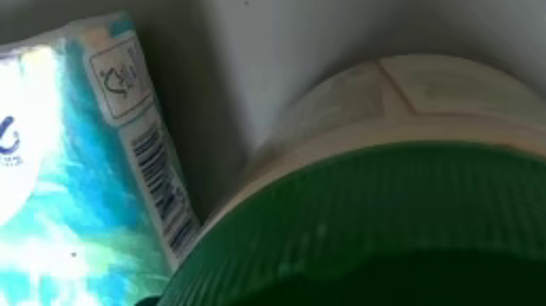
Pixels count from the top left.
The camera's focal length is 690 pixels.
(1) How long would a straight line from the surface at column 534, row 20 to the surface at column 275, row 18 be? Reply in plain English.
Solution: distance from the surface at column 534, row 20 to the surface at column 275, row 18 is roughly 0.049 metres
(2) distance from the surface at column 211, row 26 to the surface at column 32, row 232? Reply in plain English.
Solution: The 3D distance between the surface at column 211, row 26 and the surface at column 32, row 232 comes to 0.046 metres.
(3) How far back from the lens is the surface at column 32, row 232? Reply in plain English.
Solution: The camera depth at the surface at column 32, row 232 is 0.119 metres.
